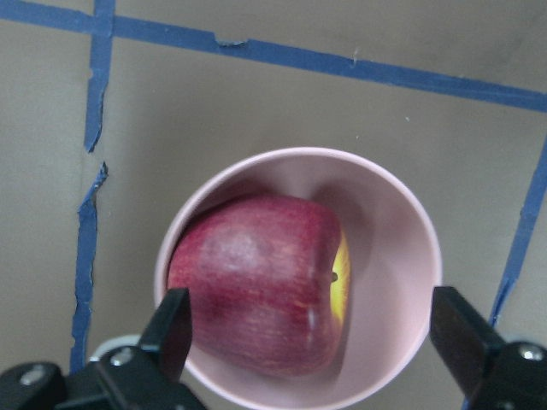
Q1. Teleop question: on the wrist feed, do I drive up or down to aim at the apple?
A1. Up in the wrist-cam view.

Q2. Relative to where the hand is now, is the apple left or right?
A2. Easy: left.

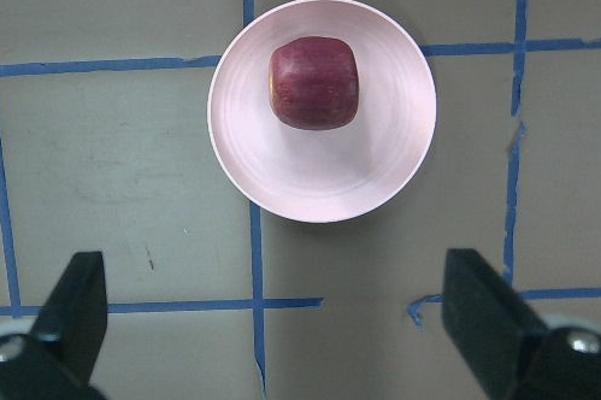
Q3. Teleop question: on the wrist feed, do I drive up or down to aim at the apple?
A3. Up in the wrist-cam view.

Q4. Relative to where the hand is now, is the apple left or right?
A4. Easy: right.

